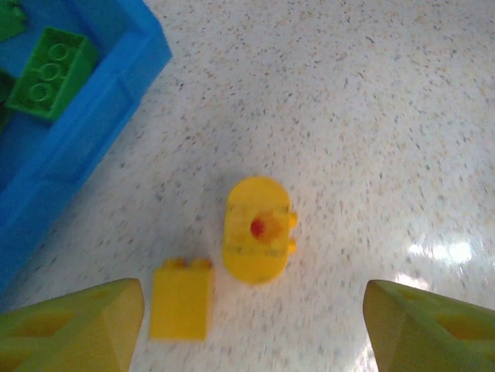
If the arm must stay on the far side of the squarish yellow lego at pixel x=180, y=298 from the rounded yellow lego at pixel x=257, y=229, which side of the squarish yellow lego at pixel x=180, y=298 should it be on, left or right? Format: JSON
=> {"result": "left"}
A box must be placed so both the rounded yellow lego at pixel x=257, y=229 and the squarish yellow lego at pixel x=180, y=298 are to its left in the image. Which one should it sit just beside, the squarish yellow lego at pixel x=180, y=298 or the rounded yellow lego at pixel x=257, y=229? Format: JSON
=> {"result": "the rounded yellow lego"}
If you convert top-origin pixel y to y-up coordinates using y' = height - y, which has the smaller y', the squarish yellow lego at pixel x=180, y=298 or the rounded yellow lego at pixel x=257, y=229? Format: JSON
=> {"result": "the squarish yellow lego"}
